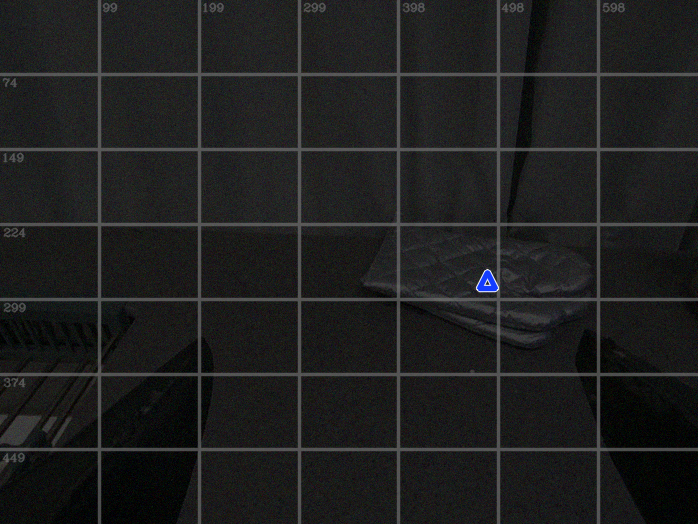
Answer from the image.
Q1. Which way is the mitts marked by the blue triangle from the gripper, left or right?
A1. right

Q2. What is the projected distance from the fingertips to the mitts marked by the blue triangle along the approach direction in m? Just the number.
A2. 0.36

